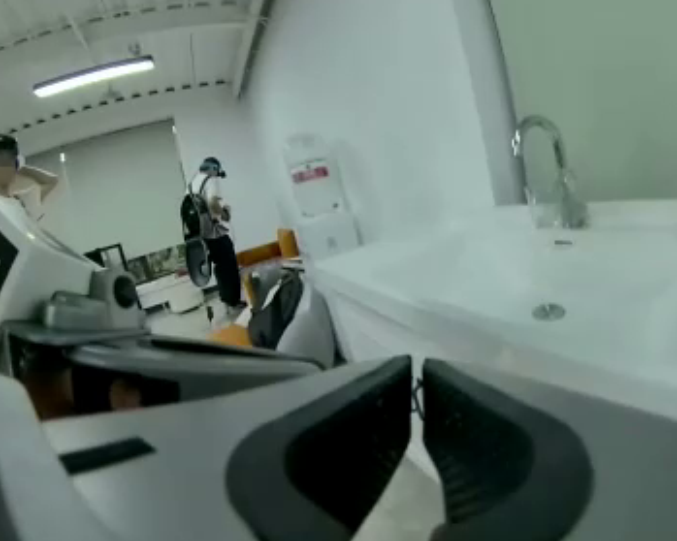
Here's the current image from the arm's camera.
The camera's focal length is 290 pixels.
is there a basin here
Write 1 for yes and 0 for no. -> 1
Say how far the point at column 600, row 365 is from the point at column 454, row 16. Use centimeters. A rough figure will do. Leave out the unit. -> 95
